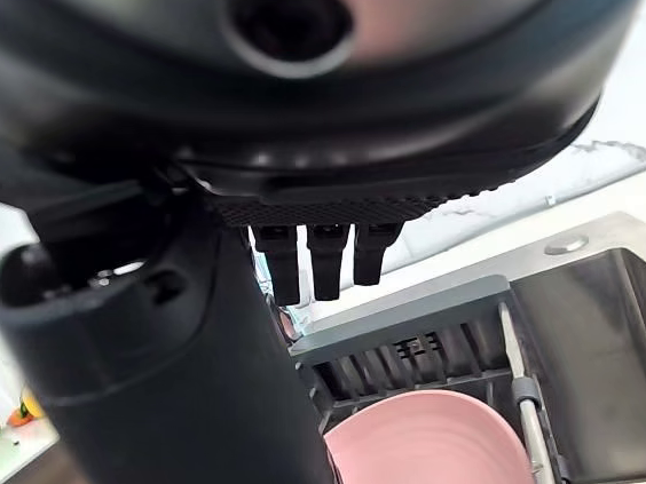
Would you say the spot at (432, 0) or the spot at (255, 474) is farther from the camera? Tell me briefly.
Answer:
I'd go with the spot at (255, 474).
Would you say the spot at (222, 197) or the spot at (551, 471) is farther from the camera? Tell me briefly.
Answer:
I'd go with the spot at (551, 471).
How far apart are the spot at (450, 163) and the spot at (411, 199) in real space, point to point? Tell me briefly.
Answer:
It's about 12 mm.
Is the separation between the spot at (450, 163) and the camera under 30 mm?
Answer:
no
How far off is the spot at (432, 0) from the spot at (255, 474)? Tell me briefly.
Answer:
Best guess: 84 mm.
